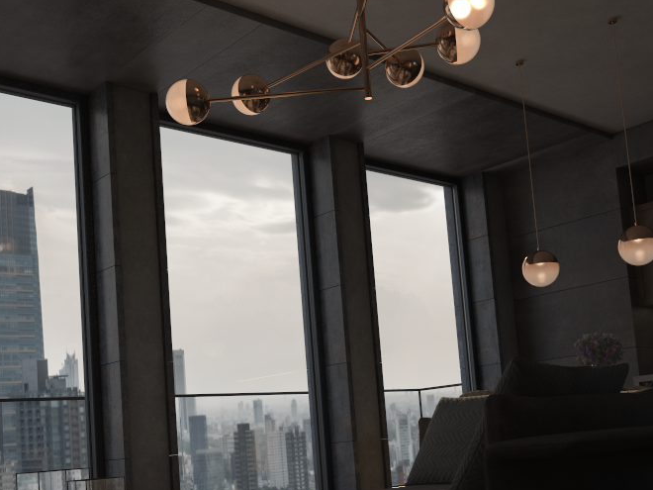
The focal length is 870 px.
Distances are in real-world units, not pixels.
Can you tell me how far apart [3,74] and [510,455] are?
464 centimetres

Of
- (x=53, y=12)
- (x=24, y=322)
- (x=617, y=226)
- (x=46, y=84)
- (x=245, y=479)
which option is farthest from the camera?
(x=617, y=226)

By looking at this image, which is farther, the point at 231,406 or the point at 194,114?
the point at 231,406

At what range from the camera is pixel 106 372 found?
548cm

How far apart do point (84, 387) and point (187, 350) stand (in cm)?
82

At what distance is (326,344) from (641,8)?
322cm

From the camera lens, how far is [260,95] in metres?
3.87

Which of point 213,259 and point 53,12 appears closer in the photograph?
point 53,12

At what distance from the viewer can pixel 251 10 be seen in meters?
5.13

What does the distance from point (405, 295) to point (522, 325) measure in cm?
128

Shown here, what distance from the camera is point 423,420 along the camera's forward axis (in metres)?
4.23

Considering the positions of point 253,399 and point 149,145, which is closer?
point 149,145

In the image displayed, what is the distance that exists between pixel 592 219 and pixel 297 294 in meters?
2.77

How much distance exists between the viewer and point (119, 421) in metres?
5.31

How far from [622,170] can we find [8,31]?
5097 mm

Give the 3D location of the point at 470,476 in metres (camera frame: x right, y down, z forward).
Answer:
(0.38, 0.61, 2.26)

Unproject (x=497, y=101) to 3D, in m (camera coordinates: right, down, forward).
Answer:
(1.26, -1.05, 6.60)

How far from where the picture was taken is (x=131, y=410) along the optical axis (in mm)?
5367

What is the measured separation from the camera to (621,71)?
6.36 m

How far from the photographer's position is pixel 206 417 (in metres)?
6.03

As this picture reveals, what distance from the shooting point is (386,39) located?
560cm

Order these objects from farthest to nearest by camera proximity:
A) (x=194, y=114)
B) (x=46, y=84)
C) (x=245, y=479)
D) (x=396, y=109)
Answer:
(x=396, y=109), (x=245, y=479), (x=46, y=84), (x=194, y=114)

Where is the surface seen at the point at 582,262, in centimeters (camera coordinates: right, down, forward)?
(226, 16, 774)
